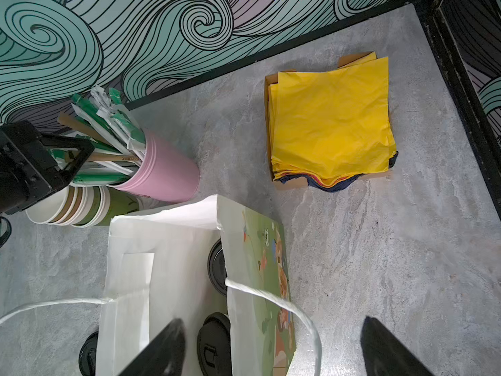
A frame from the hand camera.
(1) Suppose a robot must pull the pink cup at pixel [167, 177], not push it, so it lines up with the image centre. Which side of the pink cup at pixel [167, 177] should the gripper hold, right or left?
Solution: right
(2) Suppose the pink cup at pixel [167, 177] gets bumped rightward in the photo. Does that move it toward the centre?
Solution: yes
